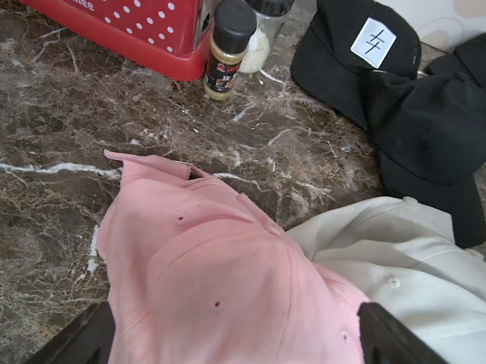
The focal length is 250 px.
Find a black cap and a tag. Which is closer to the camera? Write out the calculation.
Black cap: pixel (235, 21), depth ~ 23.1 cm
Tag: pixel (374, 41), depth ~ 35.7 cm
Comparison: 23.1 < 35.7
Closer to the camera: black cap
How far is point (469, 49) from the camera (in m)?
0.47
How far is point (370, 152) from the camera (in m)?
0.36
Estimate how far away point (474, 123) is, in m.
0.29
